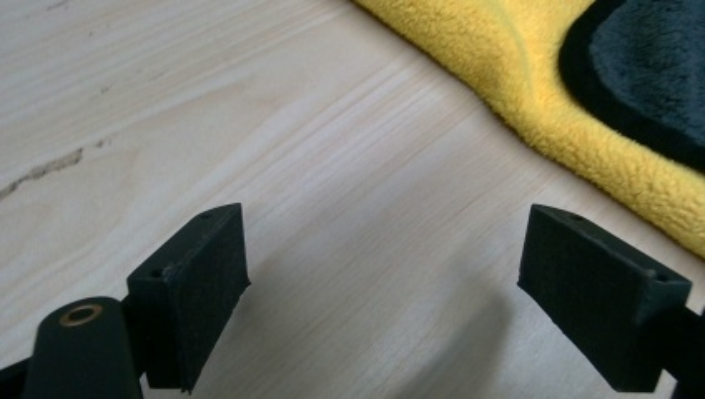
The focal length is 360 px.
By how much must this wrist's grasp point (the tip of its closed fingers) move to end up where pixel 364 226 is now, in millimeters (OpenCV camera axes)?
(-6, 1, 3)

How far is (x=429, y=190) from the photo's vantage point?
12.3 centimetres

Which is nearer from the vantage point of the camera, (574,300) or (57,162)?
(574,300)

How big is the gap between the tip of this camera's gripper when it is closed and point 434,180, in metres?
0.03

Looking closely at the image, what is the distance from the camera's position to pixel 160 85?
139 millimetres

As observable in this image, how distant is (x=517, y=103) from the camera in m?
0.13

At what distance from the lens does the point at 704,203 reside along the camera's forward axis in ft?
0.35

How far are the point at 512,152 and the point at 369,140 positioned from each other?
0.05m

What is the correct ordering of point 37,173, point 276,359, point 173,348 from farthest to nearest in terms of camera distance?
point 37,173 → point 276,359 → point 173,348

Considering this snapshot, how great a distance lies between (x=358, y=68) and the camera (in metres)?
0.15

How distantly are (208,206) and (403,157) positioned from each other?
6.8 cm

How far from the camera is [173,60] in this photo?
146 mm

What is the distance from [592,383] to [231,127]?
139 millimetres

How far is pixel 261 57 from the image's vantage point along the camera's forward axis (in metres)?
0.15

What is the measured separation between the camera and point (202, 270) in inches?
2.71

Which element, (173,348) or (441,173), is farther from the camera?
(441,173)

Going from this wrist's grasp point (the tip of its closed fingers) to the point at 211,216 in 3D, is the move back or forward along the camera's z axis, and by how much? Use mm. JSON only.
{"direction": "back", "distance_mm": 32}

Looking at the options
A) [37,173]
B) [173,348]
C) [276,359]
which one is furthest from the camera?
[37,173]

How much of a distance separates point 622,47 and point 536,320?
0.360 feet

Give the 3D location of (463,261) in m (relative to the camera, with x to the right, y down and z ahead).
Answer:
(0.034, 0.019, 0.113)

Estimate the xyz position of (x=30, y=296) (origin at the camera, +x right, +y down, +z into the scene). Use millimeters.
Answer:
(-93, 28, 103)

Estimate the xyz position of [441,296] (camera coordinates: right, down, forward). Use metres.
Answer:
(0.026, 0.029, 0.108)

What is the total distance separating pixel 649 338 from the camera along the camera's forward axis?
0.06 m

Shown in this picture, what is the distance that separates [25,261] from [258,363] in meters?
0.08

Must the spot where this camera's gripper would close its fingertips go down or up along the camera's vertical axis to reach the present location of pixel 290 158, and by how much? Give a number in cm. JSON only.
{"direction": "up", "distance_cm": 2.2}

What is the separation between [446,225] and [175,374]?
0.09 meters

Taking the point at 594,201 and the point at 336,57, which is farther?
the point at 336,57
